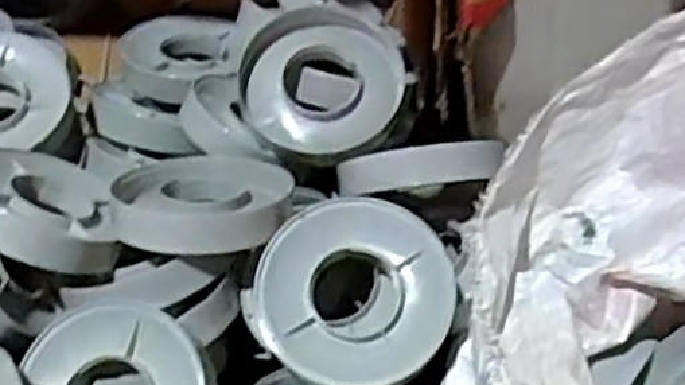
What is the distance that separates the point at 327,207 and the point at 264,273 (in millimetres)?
77

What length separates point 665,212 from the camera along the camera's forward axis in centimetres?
73.5

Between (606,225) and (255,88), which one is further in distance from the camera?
(255,88)

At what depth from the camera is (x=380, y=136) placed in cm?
91.9

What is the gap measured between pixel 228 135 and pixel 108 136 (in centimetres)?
14.7

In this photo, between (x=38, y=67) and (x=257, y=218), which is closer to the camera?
(x=257, y=218)

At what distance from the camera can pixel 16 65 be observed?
3.058ft

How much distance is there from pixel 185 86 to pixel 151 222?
1.056 ft

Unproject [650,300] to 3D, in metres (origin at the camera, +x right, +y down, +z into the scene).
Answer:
(0.232, 0.082, 0.705)

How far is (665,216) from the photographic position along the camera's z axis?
729mm

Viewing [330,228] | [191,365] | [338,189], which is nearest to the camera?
[191,365]

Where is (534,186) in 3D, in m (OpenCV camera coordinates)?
(0.160, -0.005, 0.777)

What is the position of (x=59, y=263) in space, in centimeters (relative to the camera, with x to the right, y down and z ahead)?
(-23.2, 5.8, 75.8)

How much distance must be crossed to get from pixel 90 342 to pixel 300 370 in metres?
0.17

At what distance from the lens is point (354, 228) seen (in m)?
0.78

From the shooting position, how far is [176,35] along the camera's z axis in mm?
1125

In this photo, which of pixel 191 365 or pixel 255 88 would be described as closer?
pixel 191 365

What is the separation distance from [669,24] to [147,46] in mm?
616

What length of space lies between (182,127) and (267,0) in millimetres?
216

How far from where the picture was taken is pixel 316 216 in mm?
779

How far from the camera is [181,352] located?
702mm

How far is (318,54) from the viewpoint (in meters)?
0.95

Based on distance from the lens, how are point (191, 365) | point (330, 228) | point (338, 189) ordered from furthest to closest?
point (338, 189) → point (330, 228) → point (191, 365)
